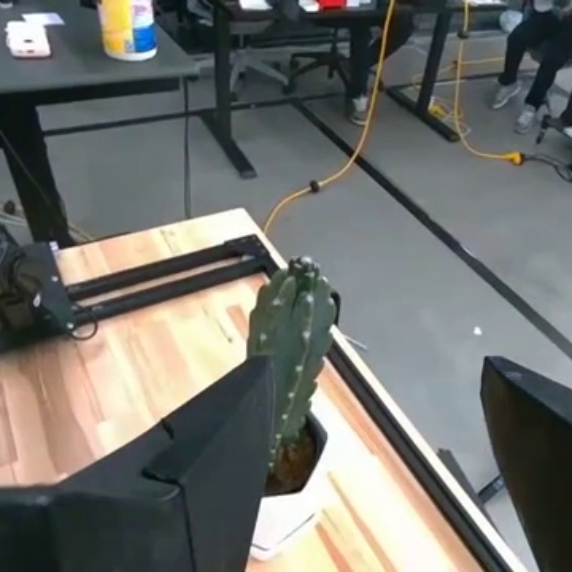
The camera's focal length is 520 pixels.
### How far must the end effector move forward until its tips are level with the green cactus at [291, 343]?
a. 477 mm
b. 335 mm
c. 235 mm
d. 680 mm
c

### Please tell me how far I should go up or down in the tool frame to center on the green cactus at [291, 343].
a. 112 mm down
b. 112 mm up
a

